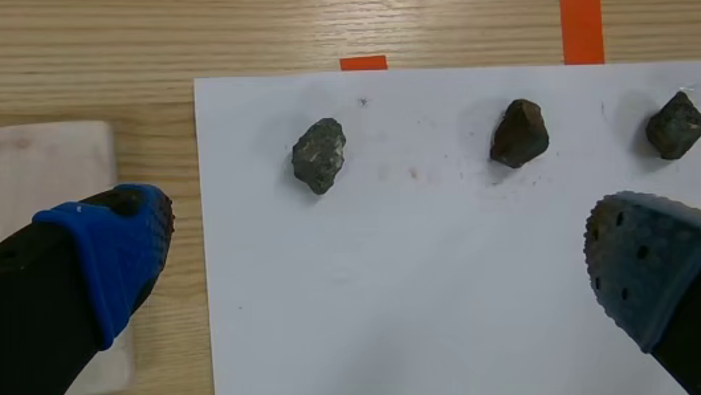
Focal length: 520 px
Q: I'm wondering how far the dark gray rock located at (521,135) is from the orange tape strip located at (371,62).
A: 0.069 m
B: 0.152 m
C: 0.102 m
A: A
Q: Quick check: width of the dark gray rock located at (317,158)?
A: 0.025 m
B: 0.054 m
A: A
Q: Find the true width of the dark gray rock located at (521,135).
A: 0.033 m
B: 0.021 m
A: B
